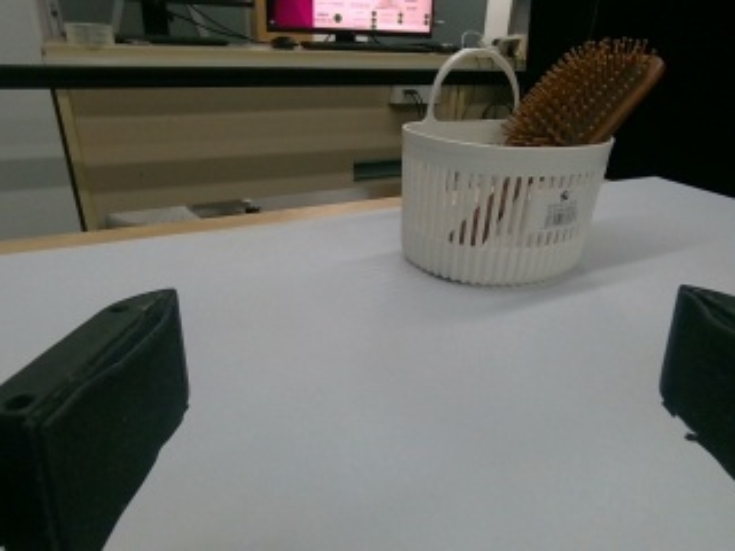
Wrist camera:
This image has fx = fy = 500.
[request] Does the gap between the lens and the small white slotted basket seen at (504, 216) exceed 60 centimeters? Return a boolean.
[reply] false
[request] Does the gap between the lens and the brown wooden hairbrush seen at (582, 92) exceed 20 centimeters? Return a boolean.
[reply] true
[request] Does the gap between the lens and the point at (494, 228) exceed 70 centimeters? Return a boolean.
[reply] false
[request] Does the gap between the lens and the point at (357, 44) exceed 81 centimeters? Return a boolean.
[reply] true
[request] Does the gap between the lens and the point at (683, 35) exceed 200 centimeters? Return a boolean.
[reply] false
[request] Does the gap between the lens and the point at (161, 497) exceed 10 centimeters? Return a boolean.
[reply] true
